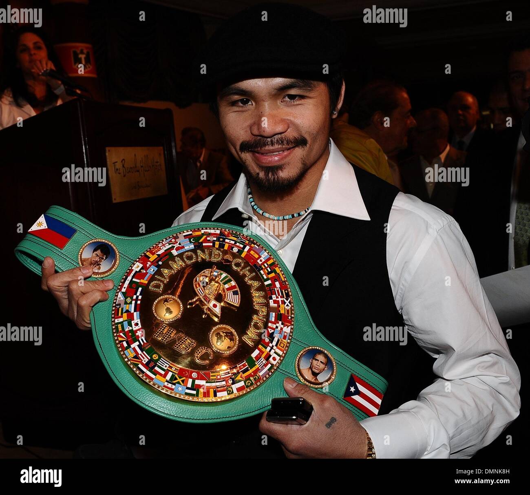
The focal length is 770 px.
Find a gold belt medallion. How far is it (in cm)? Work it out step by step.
Position in the image: (203, 314)
Opposite edges: (114, 330), (290, 300)
Apparent size = √((290 − 114)² + (330 − 300)²) = 179 px
Physical size ≈ 19.5 cm
Distance from the camera = focal length × physical size ÷ apparent size = 770 × 19.5 ÷ 179 = 83.9 cm
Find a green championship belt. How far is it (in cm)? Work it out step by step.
Position in the image: (200, 320)
Opposite edges: (25, 238), (378, 405)
Apparent size = √((378 − 25)² + (405 − 238)²) = 391 px
Physical size ≈ 42.5 cm
Distance from the camera = focal length × physical size ÷ apparent size = 770 × 42.5 ÷ 391 = 83.7 cm
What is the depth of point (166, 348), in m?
0.826
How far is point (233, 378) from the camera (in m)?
0.814
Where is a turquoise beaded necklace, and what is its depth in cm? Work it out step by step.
Position in the image: (273, 215)
Opposite edges: (250, 203), (304, 214)
Apparent size = √((304 − 250)² + (214 − 203)²) = 55 px
Physical size ≈ 7.2 cm
Distance from the camera = focal length × physical size ÷ apparent size = 770 × 7.2 ÷ 55 = 100.8 cm
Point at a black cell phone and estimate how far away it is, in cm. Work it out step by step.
Position in the image: (289, 410)
Opposite edges: (267, 412), (312, 409)
Apparent size = √((312 − 267)² + (412 − 409)²) = 45 px
Physical size ≈ 4.5 cm
Distance from the camera = focal length × physical size ÷ apparent size = 770 × 4.5 ÷ 45 = 77.0 cm
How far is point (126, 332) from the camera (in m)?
0.831
